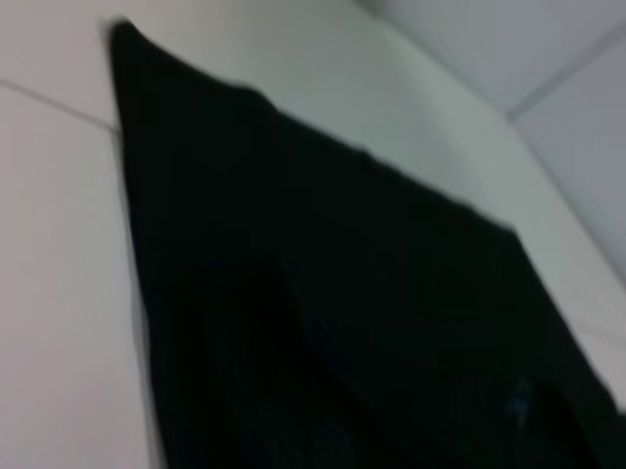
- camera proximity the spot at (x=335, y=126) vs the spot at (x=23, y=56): the spot at (x=23, y=56)
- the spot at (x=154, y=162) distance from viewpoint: 32 centimetres
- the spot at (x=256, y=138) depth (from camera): 42 centimetres
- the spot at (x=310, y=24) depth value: 67 centimetres
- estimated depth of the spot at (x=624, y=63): 105 centimetres
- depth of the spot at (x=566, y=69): 112 centimetres
